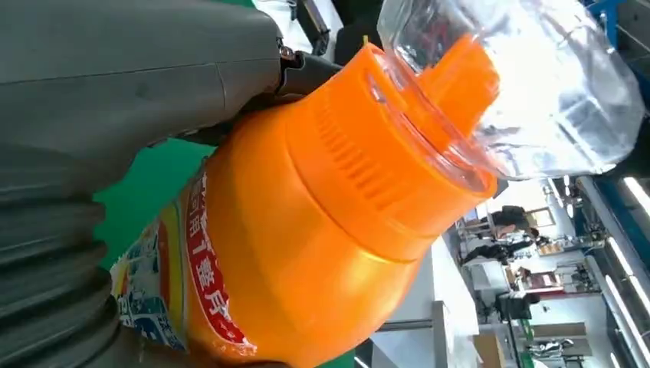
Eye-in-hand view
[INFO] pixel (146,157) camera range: 36.1 centimeters
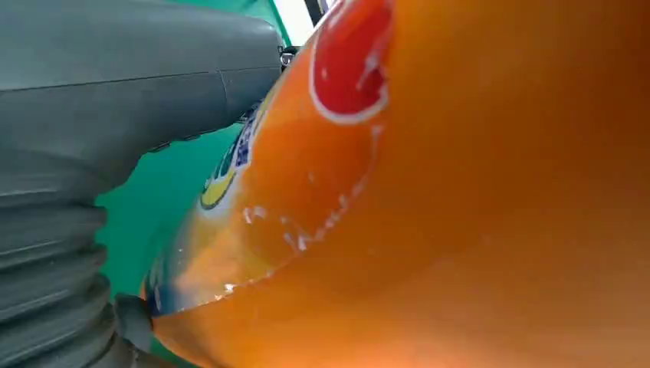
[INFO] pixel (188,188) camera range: 41.6 centimeters
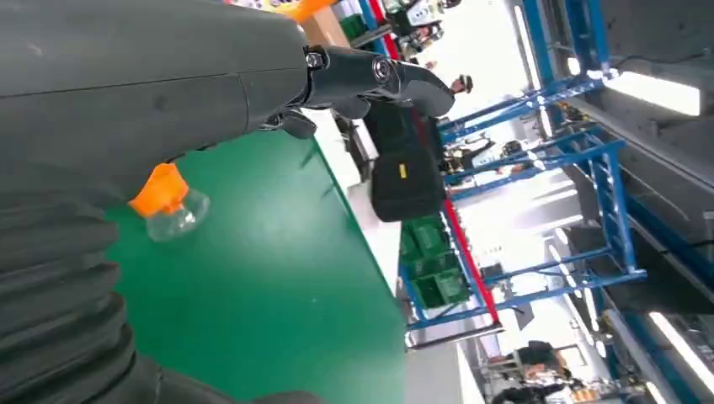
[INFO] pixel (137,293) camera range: 29.7 centimeters
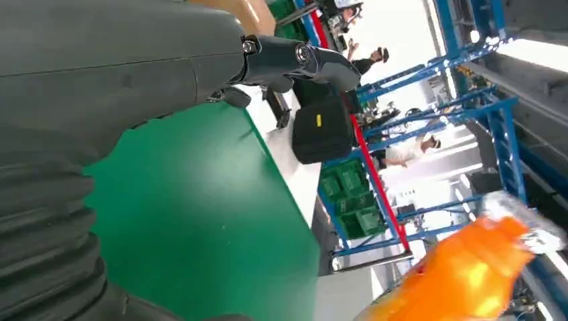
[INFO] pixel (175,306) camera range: 37.0 centimeters
